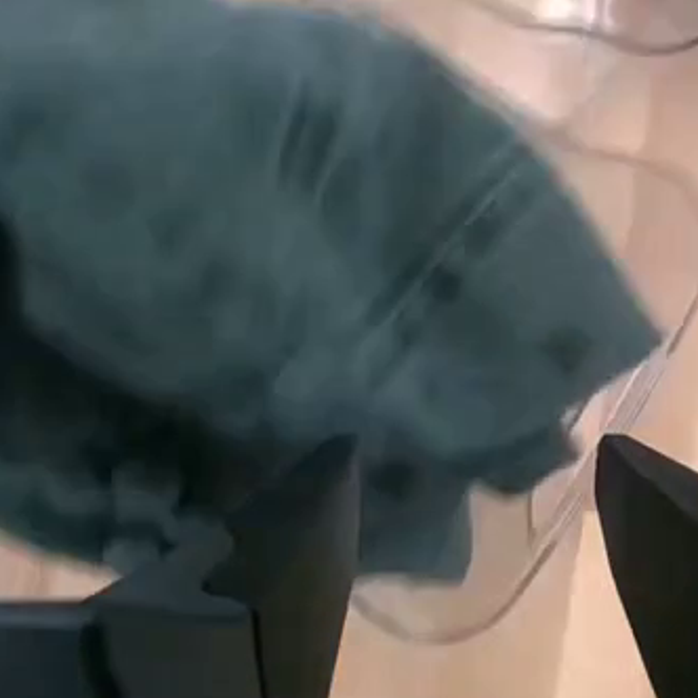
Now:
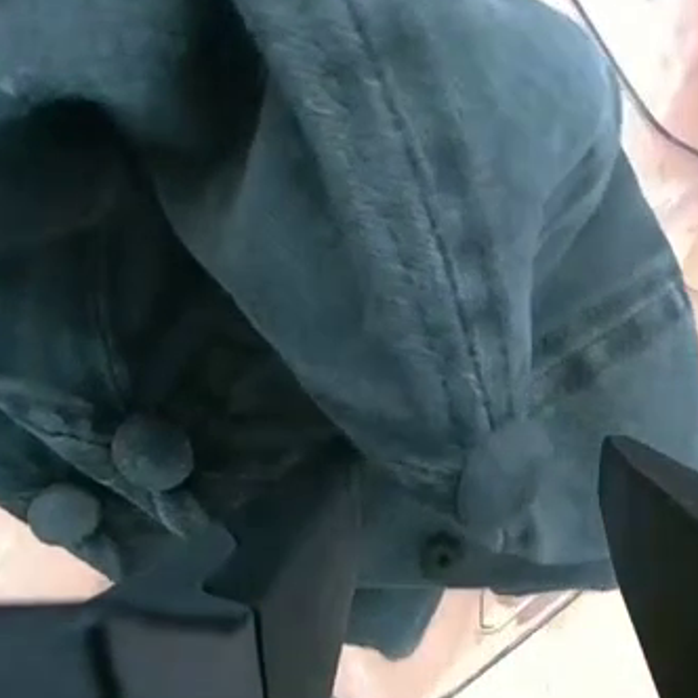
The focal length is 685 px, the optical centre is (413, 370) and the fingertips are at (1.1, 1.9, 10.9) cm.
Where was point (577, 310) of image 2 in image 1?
[425, 233]
